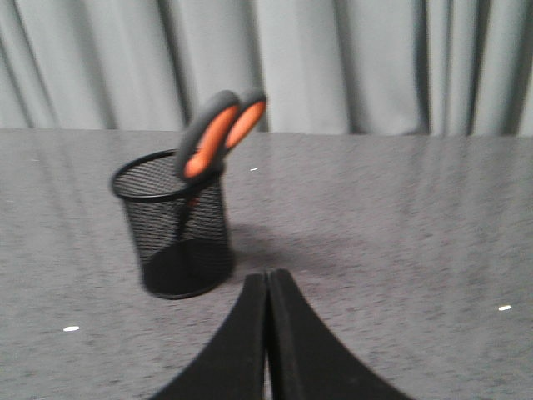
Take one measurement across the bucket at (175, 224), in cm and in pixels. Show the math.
Physical size ≈ 12.6 cm
Edge pixels: (158, 152), (203, 292)
Apparent size = √((203 - 158)² + (292 - 152)²) = 147 px
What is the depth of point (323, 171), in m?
0.512
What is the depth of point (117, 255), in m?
0.393
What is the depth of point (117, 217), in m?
0.458
